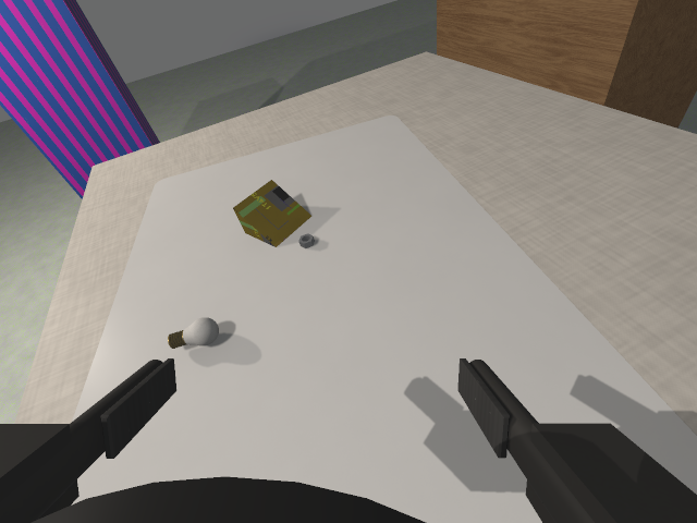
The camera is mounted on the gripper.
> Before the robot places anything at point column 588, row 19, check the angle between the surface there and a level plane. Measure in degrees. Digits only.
90
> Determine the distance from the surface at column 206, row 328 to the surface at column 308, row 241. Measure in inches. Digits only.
4.7
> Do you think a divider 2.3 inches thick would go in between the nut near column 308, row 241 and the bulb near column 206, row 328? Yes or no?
Yes
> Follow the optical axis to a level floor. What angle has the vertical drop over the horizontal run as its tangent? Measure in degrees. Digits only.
44
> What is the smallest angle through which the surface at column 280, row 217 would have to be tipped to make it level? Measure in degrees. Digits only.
34
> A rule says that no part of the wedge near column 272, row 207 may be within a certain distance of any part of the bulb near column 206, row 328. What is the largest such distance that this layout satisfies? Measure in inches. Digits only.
3.8
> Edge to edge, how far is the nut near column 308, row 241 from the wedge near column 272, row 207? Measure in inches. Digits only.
0.7
